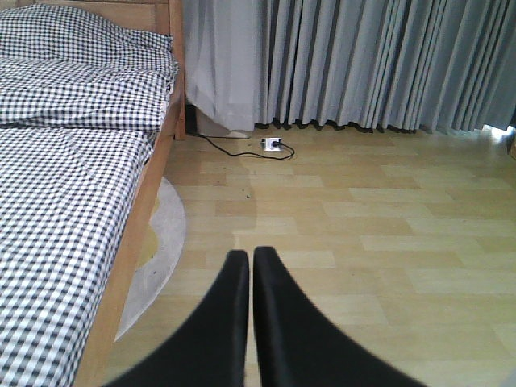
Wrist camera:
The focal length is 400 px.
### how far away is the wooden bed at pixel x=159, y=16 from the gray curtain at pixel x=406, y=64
Straight line: 55.7 inches.

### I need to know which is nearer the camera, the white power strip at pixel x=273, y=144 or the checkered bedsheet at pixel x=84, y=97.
It looks like the checkered bedsheet is nearer.

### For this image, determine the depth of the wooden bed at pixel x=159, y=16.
It's 74.2 inches away.

